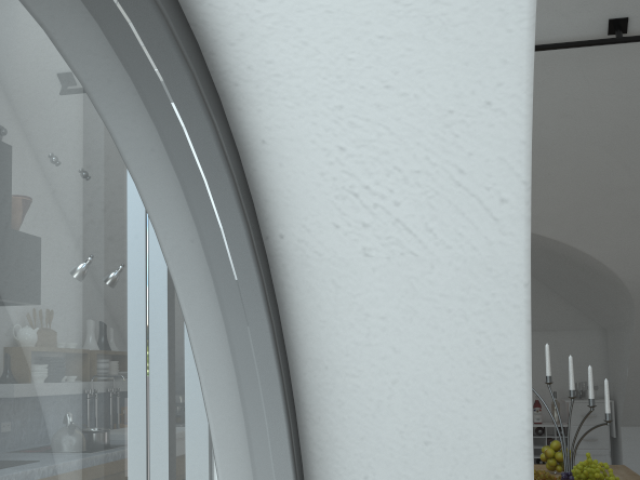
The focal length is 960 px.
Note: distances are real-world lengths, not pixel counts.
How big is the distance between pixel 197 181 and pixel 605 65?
8.68 meters

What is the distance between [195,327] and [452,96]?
13888mm

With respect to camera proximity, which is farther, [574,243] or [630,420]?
[630,420]

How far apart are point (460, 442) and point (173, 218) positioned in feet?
45.8

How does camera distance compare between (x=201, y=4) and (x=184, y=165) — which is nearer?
(x=201, y=4)

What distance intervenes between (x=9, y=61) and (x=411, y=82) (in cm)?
3360

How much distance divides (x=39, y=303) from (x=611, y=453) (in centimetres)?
2507

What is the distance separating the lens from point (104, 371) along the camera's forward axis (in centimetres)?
3097

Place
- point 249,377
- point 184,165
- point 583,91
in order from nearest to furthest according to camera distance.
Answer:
point 583,91 < point 249,377 < point 184,165

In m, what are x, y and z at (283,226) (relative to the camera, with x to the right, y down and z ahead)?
(-0.04, -0.01, 0.95)

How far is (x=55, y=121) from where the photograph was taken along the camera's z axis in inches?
1253

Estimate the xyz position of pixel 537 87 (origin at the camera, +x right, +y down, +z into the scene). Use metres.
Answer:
(1.47, -1.03, 6.67)

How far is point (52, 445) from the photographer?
1222 inches

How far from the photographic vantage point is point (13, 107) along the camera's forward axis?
3246 cm

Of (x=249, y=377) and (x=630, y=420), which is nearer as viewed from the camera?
(x=630, y=420)

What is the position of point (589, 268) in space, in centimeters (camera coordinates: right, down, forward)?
(226, 25, 826)

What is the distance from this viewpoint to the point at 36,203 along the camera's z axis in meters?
32.6

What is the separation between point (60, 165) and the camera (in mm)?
32057

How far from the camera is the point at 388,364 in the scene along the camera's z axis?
105 centimetres

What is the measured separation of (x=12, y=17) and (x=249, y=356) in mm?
22392

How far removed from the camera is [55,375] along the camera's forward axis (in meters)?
31.8

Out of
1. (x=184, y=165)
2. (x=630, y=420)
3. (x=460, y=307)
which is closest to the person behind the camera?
(x=460, y=307)

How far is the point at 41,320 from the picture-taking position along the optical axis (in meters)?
32.3
